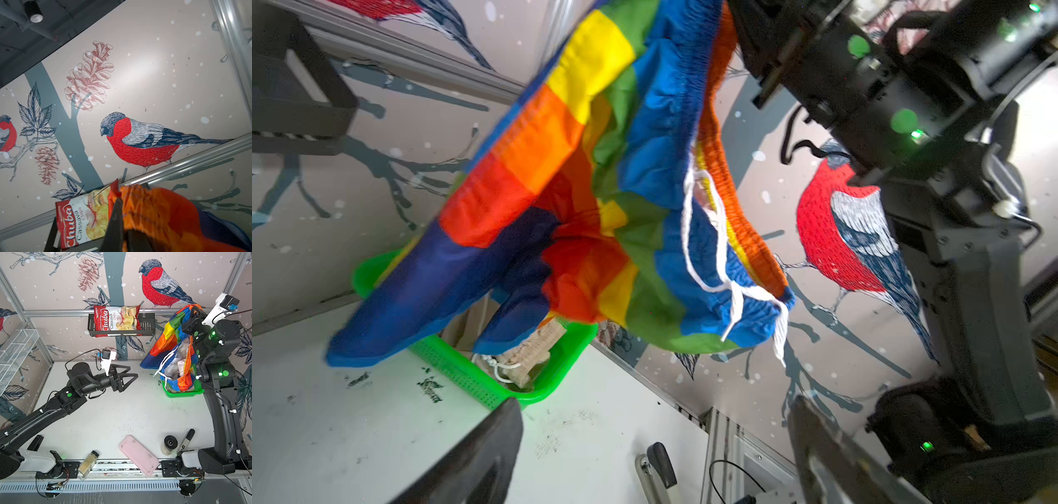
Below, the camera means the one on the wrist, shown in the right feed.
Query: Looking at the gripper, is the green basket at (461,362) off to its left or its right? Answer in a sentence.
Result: To grasp the green basket at (461,362), the jaws have to slide left.
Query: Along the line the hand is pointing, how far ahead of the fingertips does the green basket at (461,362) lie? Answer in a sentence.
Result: The fingertips would draw level with the green basket at (461,362) after a forward move of 242 millimetres.
